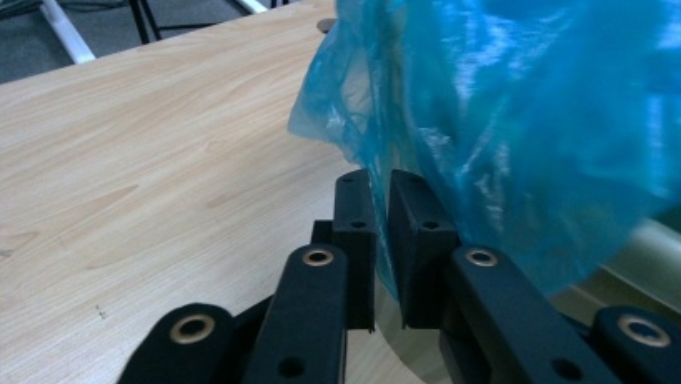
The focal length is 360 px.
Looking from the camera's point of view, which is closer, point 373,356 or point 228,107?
point 373,356

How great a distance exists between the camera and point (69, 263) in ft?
0.828

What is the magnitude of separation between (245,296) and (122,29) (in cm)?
171.4

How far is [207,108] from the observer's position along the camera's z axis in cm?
36.4

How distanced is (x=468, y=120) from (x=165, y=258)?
0.789 feet

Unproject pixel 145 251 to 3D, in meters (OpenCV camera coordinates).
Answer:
(-0.141, 0.043, 0.263)

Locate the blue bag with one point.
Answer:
(525, 115)

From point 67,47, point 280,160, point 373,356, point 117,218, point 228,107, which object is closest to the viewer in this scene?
point 373,356

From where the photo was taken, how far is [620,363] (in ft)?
0.172

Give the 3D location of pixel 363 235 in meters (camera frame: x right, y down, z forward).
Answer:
(0.005, 0.009, 0.076)

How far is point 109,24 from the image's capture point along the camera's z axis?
153.7 cm

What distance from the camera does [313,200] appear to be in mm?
305

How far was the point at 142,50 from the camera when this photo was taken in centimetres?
41.6

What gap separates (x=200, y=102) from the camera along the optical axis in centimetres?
36.8

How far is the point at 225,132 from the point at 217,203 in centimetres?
8.4

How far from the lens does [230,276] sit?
25.7cm

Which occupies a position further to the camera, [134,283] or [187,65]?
[187,65]

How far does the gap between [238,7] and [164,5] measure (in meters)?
0.325
